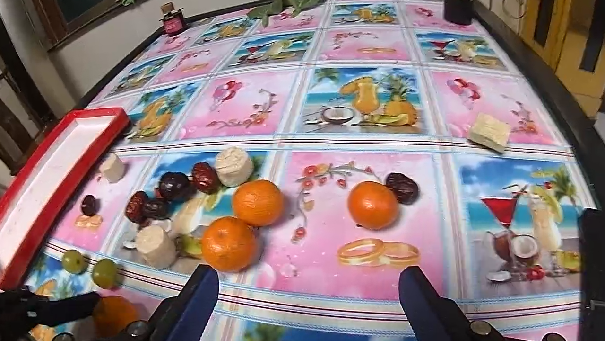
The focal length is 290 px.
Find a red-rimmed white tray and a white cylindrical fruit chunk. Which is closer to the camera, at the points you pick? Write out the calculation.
Red-rimmed white tray: at (96, 125), depth ≈ 38.2 cm
White cylindrical fruit chunk: at (232, 162), depth ≈ 23.5 cm
Depths: 23.5 < 38.2
Closer: white cylindrical fruit chunk
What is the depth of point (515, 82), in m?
0.287
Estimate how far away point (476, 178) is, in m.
0.209
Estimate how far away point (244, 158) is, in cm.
23.8
